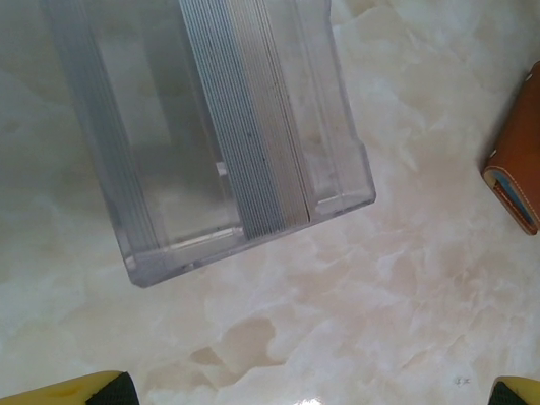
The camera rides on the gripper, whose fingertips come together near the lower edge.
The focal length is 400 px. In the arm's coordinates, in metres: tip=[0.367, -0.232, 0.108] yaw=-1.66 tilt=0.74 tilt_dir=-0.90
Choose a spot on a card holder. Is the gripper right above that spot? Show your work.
Card holder: pixel (535, 142)
Going straight down, the gripper lands at: (191, 332)
Error right in the picture: about 0.233 m
Error up in the picture: about 0.114 m
Picture right, in the arm's axes = (cos(yaw), sin(yaw)) = (cos(-1.66), sin(-1.66)) = (-0.089, -0.996)
Picture up, in the arm's axes = (-sin(yaw), cos(yaw)) = (0.996, -0.089)
Move = error right * picture right + error up * picture up = 0.233 * (-0.089, -0.996) + 0.114 * (0.996, -0.089) = (0.093, -0.242) m
Target = tip + move = (0.367, -0.232) + (0.093, -0.242) = (0.460, -0.474) m
Distance to move = sqrt(0.093^2 + (-0.242)^2) = 0.259 m
Lined up (within 0.02 m)? 0.259 >= 0.02, so no
